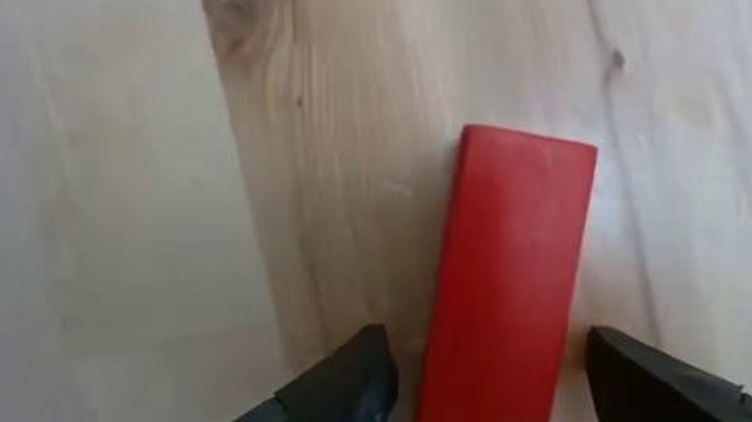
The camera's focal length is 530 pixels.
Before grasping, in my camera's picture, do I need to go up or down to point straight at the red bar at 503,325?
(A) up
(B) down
A
